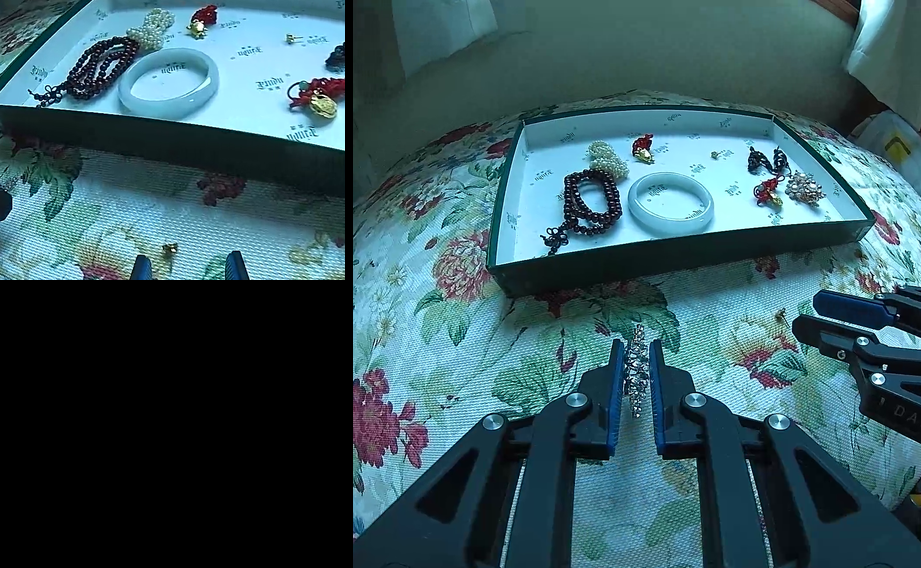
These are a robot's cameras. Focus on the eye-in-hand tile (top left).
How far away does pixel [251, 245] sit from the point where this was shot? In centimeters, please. 14 centimeters
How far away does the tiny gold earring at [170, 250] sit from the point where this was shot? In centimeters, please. 14 centimeters
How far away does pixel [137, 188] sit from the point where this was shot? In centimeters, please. 17 centimeters
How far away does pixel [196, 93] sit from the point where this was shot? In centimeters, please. 20 centimeters
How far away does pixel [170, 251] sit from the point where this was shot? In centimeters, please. 14 centimeters
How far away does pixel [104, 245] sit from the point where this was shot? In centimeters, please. 15 centimeters
